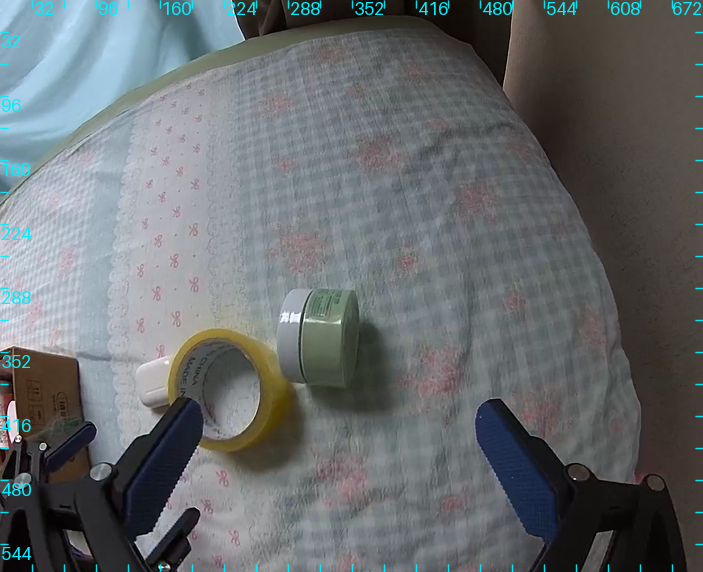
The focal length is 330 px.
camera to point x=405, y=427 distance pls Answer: I'd say 23.0 cm.
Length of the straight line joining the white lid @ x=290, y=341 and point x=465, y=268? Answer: Around 15.4 cm.
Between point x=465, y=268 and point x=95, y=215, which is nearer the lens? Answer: It's point x=465, y=268.
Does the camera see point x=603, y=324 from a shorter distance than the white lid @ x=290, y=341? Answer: No.
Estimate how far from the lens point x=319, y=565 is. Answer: Around 19.8 cm.
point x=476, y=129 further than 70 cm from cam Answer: No.
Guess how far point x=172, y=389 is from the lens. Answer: 22.3 cm, roughly.
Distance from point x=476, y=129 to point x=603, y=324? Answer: It comes to 23.9 cm.
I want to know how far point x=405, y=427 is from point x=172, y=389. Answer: I'd say 18.8 cm.
